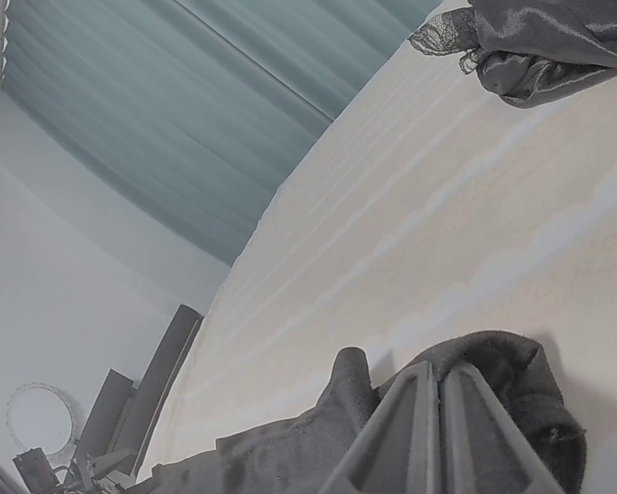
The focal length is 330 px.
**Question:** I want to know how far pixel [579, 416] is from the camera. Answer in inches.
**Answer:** 2.4 inches

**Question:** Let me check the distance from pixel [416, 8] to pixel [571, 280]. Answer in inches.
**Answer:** 55.7 inches

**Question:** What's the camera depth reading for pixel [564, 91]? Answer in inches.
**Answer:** 4.7 inches

